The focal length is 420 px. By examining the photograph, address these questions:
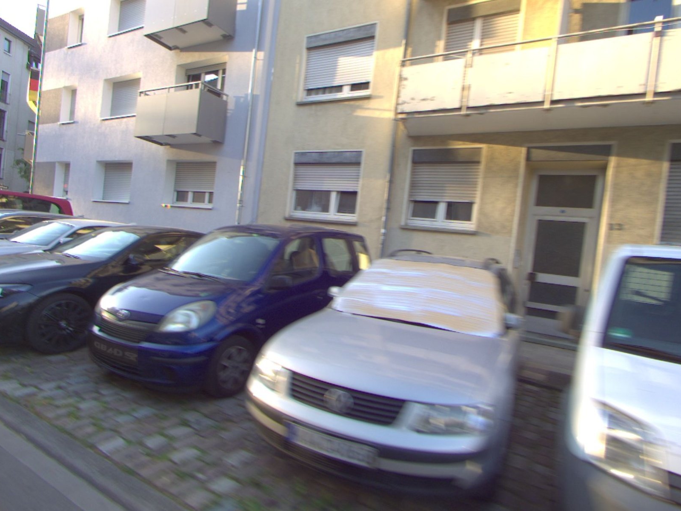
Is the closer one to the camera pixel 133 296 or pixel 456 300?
pixel 456 300

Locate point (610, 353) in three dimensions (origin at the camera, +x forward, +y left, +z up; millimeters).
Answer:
(2521, -1637, -574)

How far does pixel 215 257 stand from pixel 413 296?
2.48 meters

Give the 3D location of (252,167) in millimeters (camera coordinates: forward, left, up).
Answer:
(11140, 2306, 2230)

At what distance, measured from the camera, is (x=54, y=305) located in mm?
4587

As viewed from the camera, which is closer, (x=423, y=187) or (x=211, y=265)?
(x=211, y=265)

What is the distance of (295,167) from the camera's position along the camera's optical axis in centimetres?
1070

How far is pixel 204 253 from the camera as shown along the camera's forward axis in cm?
490

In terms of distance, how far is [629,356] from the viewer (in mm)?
2509

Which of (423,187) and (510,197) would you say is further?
(423,187)

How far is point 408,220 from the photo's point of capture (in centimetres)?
907

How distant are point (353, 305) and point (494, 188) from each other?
5.59 meters

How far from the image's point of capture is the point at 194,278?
440 cm

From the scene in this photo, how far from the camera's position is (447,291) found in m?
3.57

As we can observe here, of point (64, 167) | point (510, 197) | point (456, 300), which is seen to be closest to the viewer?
point (456, 300)

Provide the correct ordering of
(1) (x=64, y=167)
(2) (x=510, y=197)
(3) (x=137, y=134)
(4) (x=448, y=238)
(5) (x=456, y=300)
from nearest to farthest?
(5) (x=456, y=300)
(2) (x=510, y=197)
(4) (x=448, y=238)
(3) (x=137, y=134)
(1) (x=64, y=167)

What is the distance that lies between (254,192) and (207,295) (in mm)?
7708

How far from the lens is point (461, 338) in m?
2.99

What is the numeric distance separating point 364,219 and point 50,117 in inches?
584

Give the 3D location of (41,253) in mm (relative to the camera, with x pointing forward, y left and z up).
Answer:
(5550, 3926, 27)

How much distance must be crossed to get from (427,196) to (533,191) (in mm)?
2065

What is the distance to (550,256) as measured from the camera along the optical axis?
26.5 ft

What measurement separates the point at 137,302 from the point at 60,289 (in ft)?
4.75
